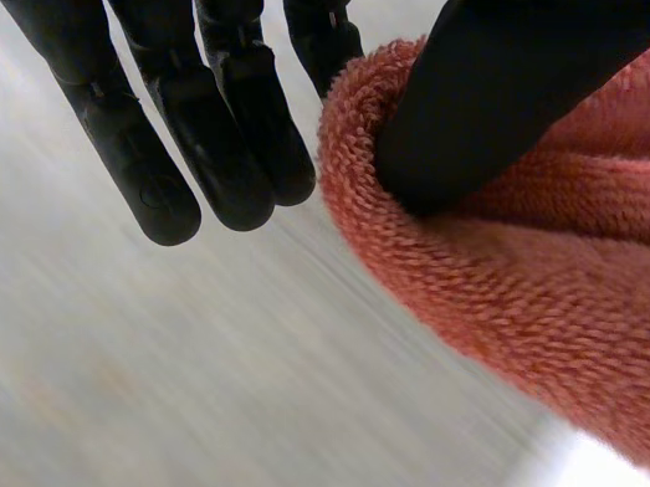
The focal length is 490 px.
The spot at pixel (162, 414) has a depth from the camera of 19 inches.
The spot at pixel (16, 229) is at a depth of 19 inches.
The distance from the spot at pixel (313, 461) to the spot at pixel (290, 472) is 1 inch.
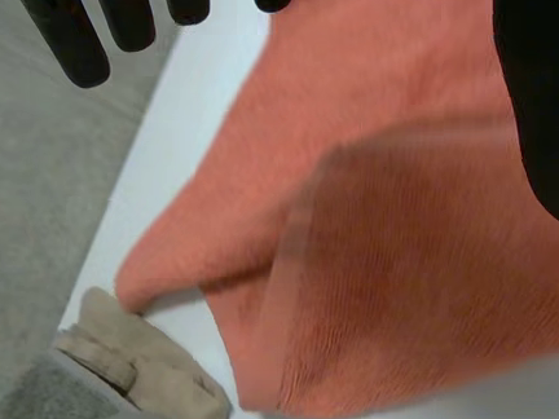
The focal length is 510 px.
The spot at pixel (56, 190) has a depth from the camera of 22 inches.
The spot at pixel (436, 361) is at a depth of 8 inches.
The distance from the spot at pixel (201, 321) to the spot at pixel (148, 64) is 16 inches.
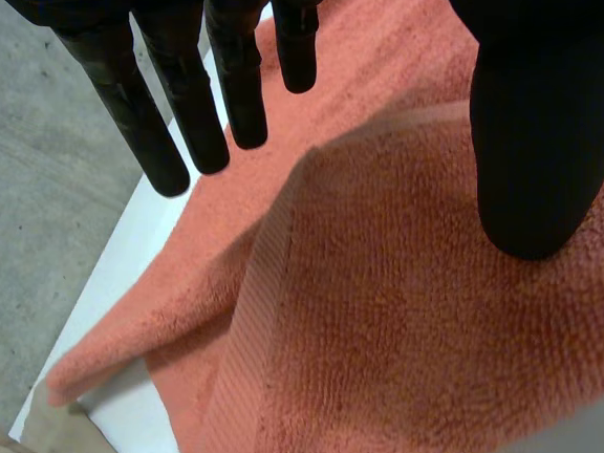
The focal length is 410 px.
The spot at pixel (124, 432) has a depth from the camera of 9 inches.
The spot at pixel (30, 302) is at a depth of 18 inches.
The distance from the spot at pixel (124, 432) to the spot at pixel (14, 61) is 18 inches.
